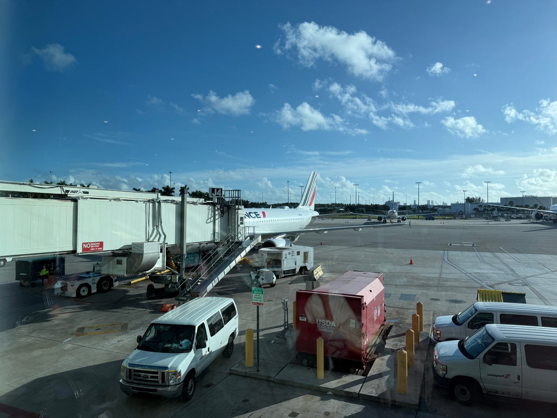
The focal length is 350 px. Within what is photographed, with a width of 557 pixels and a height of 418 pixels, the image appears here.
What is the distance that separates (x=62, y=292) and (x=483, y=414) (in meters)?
20.2

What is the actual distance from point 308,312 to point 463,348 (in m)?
4.25

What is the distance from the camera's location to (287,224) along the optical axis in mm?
35875

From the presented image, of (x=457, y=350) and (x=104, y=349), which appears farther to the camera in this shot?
(x=104, y=349)

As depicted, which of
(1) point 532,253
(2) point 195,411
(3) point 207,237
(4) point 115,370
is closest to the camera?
(2) point 195,411

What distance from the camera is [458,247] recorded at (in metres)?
39.2

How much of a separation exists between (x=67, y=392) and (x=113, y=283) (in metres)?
12.7

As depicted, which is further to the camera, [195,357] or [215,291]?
[215,291]

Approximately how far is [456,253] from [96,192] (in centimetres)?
3289

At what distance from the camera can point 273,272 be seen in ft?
73.0

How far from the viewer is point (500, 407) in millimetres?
8188

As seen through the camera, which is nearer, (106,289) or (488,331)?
(488,331)

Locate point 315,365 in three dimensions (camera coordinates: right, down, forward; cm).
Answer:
(111, 471, 1041)

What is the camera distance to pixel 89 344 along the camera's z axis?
482 inches

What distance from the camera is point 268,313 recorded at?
1578 cm

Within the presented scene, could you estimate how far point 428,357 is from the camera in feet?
35.7

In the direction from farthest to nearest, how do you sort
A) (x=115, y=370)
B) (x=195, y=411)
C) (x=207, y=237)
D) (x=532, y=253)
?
(x=532, y=253) > (x=207, y=237) > (x=115, y=370) > (x=195, y=411)

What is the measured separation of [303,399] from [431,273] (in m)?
18.9

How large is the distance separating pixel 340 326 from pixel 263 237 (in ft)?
58.6

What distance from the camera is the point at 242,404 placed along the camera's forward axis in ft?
27.5

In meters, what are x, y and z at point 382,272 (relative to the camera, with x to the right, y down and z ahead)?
(7.45, 4.55, 24.80)

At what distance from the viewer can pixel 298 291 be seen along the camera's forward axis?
10.7 m

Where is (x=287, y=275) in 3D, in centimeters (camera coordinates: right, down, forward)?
(62, 456, 2381)
